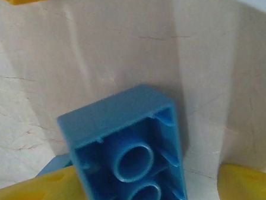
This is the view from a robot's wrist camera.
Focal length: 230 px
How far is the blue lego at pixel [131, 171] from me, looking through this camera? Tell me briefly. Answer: It's roughly 7.3 cm from the lens.
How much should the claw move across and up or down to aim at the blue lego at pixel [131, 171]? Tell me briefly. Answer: 0.7 cm left and 1.7 cm up, then it's aligned.
